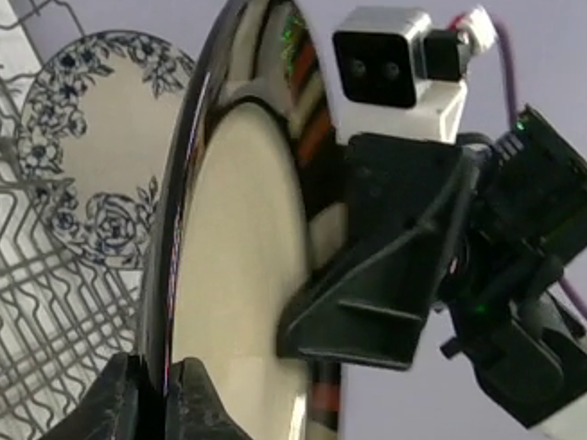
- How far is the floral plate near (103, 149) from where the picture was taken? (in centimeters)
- I'd estimate 64.5 cm.
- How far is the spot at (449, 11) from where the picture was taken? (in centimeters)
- I'd estimate 78.7 cm.
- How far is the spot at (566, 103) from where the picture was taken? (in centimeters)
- I'd estimate 77.8 cm.
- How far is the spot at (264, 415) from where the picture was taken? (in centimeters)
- I'd estimate 26.0 cm.
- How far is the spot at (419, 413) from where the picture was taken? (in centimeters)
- I'd estimate 83.6 cm.
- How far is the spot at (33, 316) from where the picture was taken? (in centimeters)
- I'd estimate 57.1 cm.
